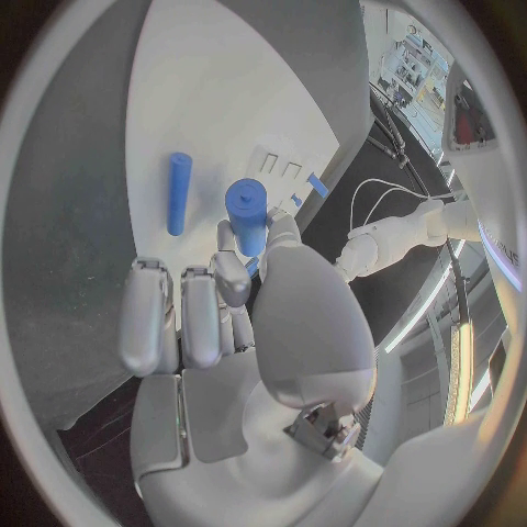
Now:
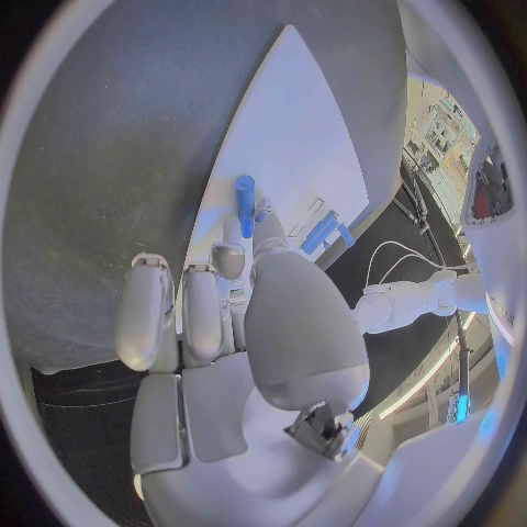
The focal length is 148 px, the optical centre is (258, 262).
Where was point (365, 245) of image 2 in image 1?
[343, 189]
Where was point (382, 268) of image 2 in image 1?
[365, 207]
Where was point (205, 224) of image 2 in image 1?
[145, 229]
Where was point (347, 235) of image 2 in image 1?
[321, 187]
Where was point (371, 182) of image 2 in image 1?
[337, 122]
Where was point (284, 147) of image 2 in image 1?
[206, 111]
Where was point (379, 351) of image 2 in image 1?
[374, 288]
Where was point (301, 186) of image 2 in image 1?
[244, 146]
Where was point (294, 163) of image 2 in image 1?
[226, 124]
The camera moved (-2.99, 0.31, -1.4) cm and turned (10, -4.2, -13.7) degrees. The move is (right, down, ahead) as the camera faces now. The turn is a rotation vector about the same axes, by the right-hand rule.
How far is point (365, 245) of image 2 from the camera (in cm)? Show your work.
In image 1: (343, 189)
Lens distortion: too large to triangulate
Depth ≈ 65.2 cm
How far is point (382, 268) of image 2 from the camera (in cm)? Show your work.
In image 1: (365, 207)
Lens distortion: too large to triangulate
Depth ≈ 59.5 cm
